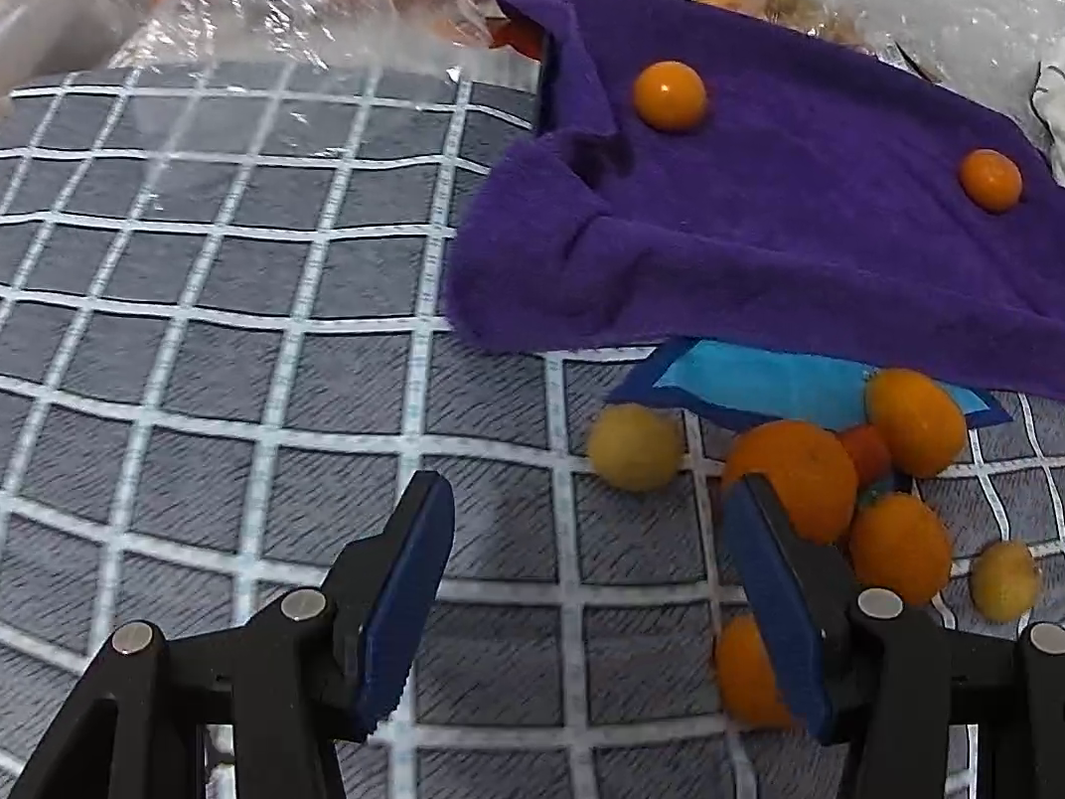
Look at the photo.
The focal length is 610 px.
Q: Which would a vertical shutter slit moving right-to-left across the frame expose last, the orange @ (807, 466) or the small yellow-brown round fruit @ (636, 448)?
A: the small yellow-brown round fruit
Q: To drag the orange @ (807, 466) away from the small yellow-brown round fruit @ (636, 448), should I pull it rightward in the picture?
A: yes
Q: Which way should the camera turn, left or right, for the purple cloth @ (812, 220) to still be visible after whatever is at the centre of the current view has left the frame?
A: right
